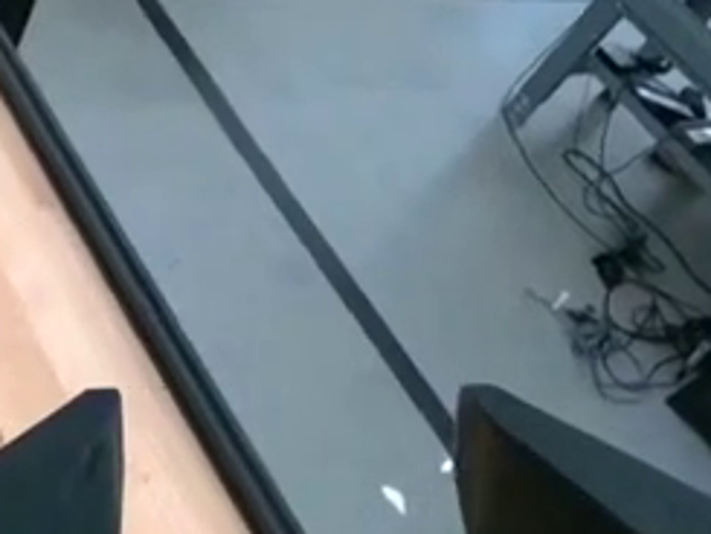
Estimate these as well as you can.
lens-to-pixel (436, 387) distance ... 2.04 metres.
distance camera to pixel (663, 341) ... 2.62 metres.
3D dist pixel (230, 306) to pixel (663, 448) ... 1.13 metres.
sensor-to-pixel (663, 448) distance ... 2.34 metres.
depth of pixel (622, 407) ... 2.35 metres.
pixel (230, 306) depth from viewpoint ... 1.85 metres.
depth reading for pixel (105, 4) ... 2.27 metres.
